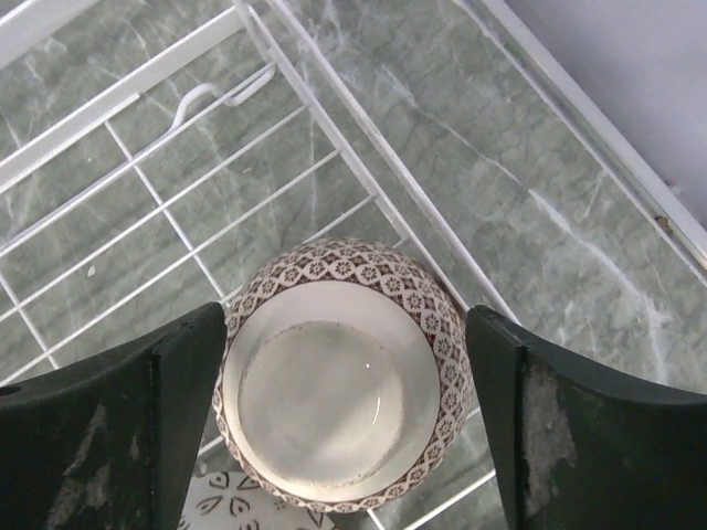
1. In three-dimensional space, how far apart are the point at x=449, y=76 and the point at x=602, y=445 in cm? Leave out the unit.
22.4
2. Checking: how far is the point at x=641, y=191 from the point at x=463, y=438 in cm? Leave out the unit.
17.1
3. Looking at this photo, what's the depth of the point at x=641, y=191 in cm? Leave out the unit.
24.4
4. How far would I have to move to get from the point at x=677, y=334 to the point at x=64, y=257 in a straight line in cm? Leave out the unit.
35.0
